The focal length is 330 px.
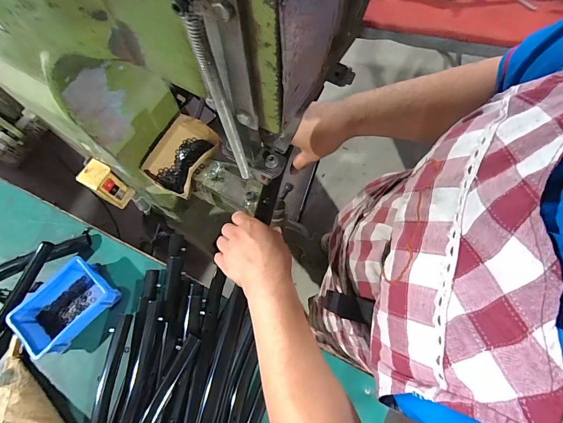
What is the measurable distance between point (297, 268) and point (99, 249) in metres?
0.889

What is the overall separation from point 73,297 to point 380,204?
22.35 inches

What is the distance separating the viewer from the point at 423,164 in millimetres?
292

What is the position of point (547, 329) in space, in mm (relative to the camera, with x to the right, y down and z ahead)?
(134, 59, 165)

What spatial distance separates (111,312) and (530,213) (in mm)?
632

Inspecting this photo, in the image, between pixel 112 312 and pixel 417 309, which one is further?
pixel 112 312

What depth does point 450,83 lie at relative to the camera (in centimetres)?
38.0

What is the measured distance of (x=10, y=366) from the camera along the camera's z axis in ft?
1.811

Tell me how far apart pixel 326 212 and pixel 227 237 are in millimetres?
1203

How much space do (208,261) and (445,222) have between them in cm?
112.2

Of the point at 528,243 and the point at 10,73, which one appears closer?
the point at 528,243

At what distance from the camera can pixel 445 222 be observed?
244 mm

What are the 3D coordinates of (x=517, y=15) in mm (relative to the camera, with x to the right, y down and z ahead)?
(498, -414, 690)

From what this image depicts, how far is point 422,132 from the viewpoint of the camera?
1.337 ft

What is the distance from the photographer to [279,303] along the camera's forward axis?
0.338 metres

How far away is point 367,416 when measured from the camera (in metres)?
0.513

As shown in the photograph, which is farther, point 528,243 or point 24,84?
point 24,84

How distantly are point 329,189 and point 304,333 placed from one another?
128.7cm

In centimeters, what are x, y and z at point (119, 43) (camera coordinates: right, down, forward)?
(-12.8, -13.4, 26.0)

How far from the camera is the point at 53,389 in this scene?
571 millimetres

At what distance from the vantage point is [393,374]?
0.255 m

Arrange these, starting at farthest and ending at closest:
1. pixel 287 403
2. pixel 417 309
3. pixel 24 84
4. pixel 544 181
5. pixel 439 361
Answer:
1. pixel 24 84
2. pixel 287 403
3. pixel 417 309
4. pixel 439 361
5. pixel 544 181

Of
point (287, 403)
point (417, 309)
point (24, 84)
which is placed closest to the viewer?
point (417, 309)
